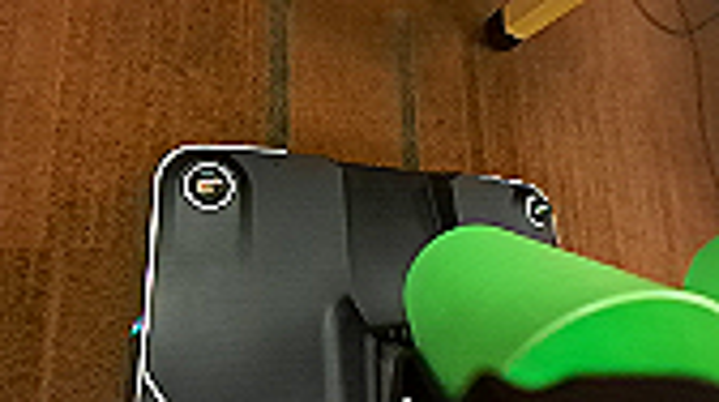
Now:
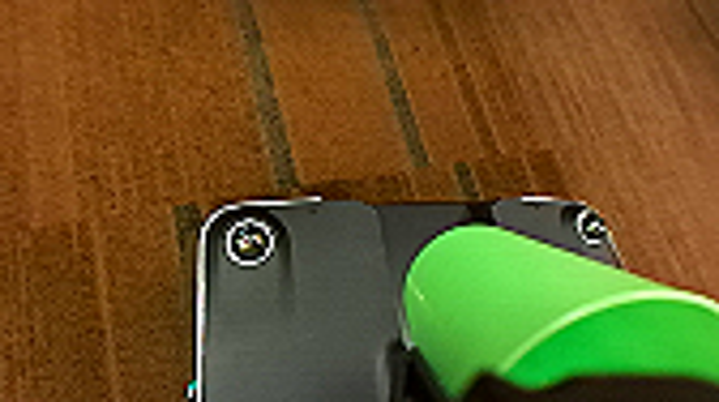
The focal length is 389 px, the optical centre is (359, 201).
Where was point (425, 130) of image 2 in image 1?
[423, 132]
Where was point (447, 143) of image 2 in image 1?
[440, 149]
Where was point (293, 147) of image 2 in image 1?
[295, 110]
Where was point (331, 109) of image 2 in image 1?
[341, 85]
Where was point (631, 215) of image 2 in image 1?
hidden
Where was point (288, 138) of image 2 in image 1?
[293, 100]
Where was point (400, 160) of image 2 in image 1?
[392, 152]
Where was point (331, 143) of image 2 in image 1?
[333, 117]
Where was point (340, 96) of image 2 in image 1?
[353, 76]
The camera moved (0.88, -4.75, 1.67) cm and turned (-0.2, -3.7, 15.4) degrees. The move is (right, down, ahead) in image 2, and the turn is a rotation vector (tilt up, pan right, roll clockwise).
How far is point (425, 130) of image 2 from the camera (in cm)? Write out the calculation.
Same point in image 1: (423, 132)
Lens distortion: small
Corrected for the turn = (423, 132) rotated by (0.2, 3.7, -15.4) degrees = (428, 112)
Disparity in y = 112 − 130 = -18 px
Pixels from centre = 112 − 201 = -89 px
Depth = (focal length × move down − pixels from centre × move ahead) ÷ disparity = (389 × (-4.75) − (-89) × 1.67) ÷ (-18) = (-1847.75 − (-148.63)) ÷ (-18) = -1699.12 ÷ (-18) = 94.4 cm
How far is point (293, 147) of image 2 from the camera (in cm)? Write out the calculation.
Same point in image 1: (295, 110)
Lens distortion: small
Corrected for the turn = (295, 110) rotated by (0.2, 3.7, -15.4) degrees = (298, 126)
Disparity in y = 126 − 147 = -21 px
Pixels from centre = 126 − 201 = -75 px
Depth = (focal length × move down − pixels from centre × move ahead) ÷ disparity = (389 × (-4.75) − (-75) × 1.67) ÷ (-21) = (-1847.75 − (-125.25)) ÷ (-21) = -1722.5 ÷ (-21) = 82.0 cm
